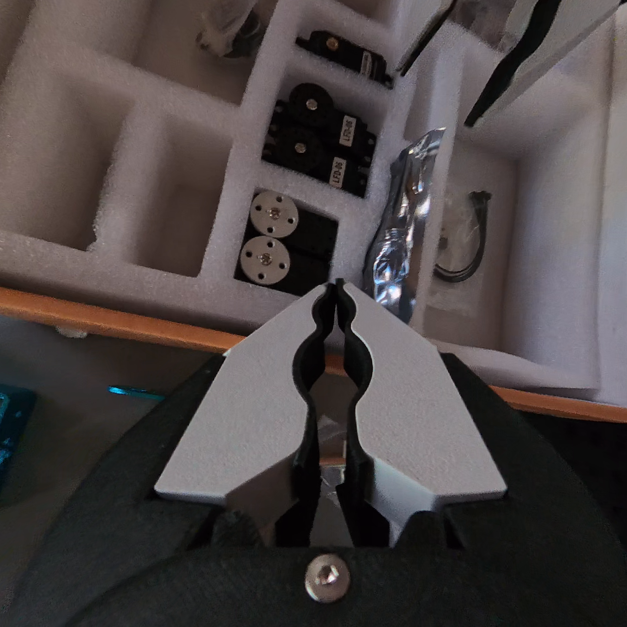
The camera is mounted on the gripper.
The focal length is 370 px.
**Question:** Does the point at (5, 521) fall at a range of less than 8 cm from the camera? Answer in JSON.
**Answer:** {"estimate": false}

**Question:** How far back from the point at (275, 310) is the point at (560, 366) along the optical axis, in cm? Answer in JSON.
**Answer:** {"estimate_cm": 3.4}

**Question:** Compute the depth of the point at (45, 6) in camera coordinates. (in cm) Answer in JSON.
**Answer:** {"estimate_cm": 14.0}

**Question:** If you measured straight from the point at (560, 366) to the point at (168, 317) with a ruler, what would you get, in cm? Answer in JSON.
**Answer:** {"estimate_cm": 18.6}

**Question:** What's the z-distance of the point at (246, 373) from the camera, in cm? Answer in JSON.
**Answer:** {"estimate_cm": 9.1}

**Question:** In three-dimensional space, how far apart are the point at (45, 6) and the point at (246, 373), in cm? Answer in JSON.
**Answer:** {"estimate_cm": 15.3}

